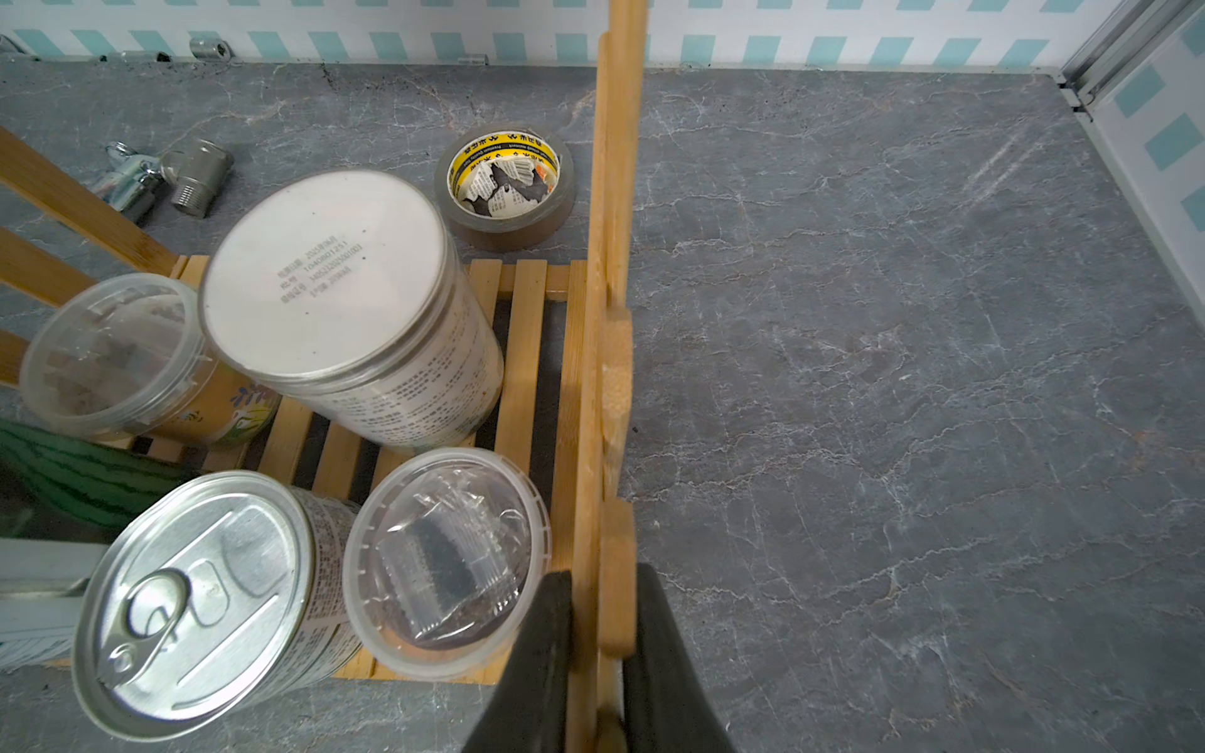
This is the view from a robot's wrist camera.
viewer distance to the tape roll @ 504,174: 32.2 centimetres.
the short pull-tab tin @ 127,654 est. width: 1.8 centimetres.
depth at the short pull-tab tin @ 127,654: 13.5 centimetres.
